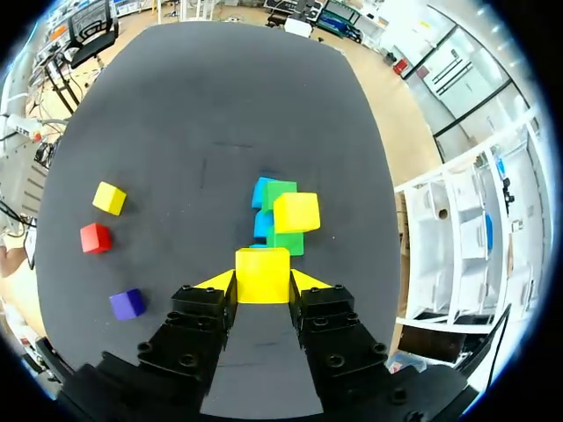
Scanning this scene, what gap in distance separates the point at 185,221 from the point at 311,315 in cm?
18.1

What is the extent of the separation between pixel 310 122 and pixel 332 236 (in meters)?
0.191

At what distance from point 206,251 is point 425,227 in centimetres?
159.2

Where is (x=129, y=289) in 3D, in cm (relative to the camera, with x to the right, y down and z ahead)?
(-17.1, 10.4, 16.2)

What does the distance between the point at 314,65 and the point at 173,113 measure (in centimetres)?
34.9

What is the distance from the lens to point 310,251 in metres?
0.235

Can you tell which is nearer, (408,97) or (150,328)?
(150,328)

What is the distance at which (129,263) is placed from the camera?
17.1 cm

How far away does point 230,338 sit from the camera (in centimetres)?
18.0

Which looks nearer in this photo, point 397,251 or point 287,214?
point 287,214

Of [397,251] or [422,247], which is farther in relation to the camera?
[422,247]

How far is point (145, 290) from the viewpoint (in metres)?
0.168

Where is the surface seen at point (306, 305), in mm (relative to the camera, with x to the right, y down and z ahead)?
(16, 43, 71)

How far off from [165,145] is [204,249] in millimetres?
151

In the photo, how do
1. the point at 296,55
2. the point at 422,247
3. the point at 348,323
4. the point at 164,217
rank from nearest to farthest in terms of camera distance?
1. the point at 348,323
2. the point at 164,217
3. the point at 296,55
4. the point at 422,247

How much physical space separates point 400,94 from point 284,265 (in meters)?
3.164

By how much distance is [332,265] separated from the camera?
0.777 ft

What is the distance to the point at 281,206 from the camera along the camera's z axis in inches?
6.18

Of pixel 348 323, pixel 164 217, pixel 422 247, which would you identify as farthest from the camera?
pixel 422 247

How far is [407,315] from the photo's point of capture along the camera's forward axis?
96.3cm

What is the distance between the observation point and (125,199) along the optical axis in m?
0.187

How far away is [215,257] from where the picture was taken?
20.3 cm

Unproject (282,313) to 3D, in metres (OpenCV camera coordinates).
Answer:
(0.017, 0.136, 0.204)
